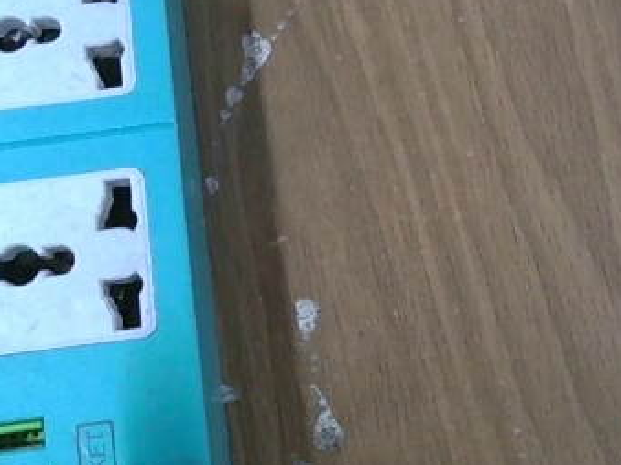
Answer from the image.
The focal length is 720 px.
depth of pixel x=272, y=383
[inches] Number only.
6.4
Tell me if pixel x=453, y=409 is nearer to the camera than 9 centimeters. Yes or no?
no
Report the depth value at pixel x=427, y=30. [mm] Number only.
182
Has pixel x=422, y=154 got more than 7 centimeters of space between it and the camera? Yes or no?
yes
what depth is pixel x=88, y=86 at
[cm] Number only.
14.5
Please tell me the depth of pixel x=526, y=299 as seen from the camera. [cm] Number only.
16.9
